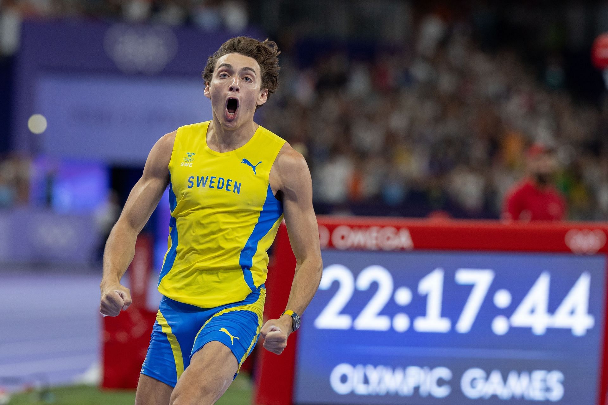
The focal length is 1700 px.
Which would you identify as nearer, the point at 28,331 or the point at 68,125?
the point at 28,331

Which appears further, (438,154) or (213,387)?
(438,154)

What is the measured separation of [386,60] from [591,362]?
3258 cm

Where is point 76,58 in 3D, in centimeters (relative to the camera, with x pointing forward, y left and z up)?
(4241, 566, 359)

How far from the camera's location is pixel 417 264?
1209 centimetres

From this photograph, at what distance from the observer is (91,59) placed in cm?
4237

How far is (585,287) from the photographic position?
12047 mm

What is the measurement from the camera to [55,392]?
15.3 metres

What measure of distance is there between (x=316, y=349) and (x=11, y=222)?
2954 centimetres

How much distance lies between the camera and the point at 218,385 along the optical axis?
6.93 metres

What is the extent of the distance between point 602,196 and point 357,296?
25.5 metres

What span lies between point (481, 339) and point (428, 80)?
3206 centimetres

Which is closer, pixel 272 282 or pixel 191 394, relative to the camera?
pixel 191 394

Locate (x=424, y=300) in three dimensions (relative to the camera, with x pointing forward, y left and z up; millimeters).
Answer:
(12047, -851, -696)

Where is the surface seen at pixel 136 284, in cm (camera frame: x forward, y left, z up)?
(1775, 175, -86)

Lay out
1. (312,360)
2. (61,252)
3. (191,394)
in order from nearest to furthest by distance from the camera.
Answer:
(191,394) < (312,360) < (61,252)

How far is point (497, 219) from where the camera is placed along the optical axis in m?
35.5

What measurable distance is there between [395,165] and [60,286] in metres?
8.43

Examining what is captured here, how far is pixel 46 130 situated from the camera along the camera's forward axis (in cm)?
4250

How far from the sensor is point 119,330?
15.4m

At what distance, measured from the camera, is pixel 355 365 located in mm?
11977

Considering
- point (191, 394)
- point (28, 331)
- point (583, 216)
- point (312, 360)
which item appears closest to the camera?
point (191, 394)

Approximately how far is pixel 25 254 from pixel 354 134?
844cm
